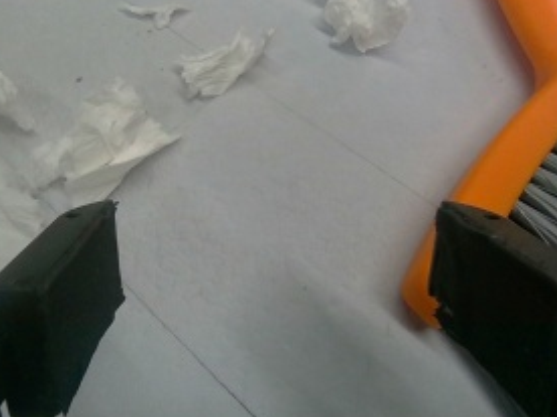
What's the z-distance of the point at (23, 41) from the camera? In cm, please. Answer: Approximately 18.8 cm.
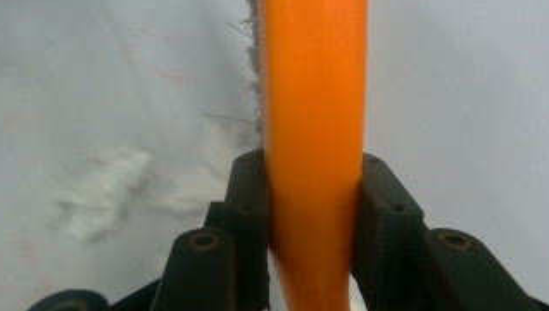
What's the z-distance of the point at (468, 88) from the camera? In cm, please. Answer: Approximately 21.7 cm.
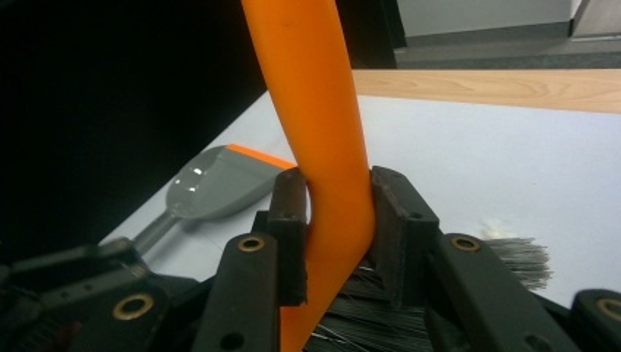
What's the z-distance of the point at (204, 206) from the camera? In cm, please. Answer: Approximately 45.4 cm.
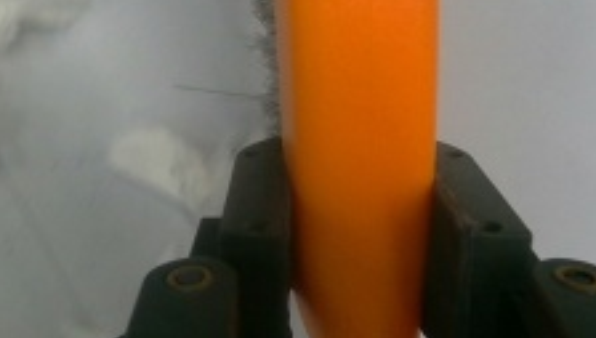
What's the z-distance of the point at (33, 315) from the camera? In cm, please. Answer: Approximately 17.3 cm.
